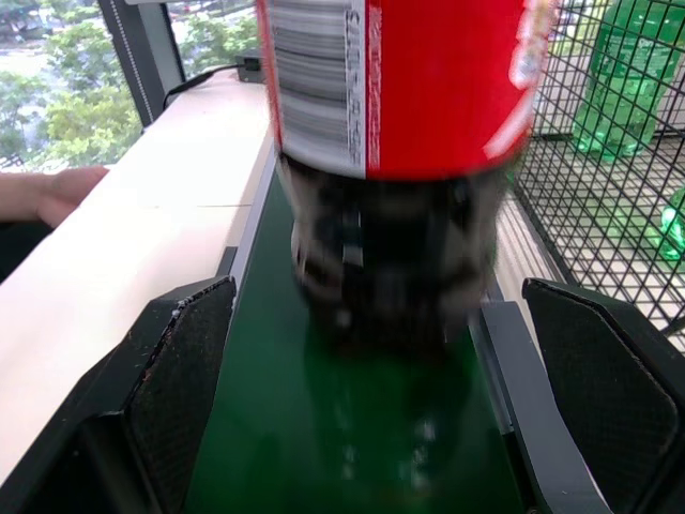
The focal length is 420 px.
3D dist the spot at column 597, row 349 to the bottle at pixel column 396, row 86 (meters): 0.058
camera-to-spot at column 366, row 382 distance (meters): 0.120
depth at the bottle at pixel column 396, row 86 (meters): 0.074
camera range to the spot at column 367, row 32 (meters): 0.069
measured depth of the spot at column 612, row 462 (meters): 0.068
